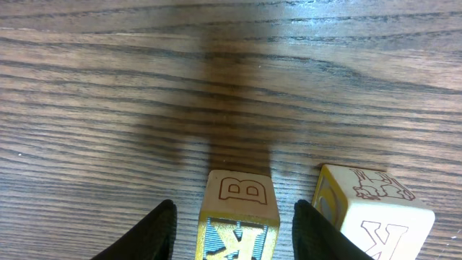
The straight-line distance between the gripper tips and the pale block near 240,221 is 1 cm.
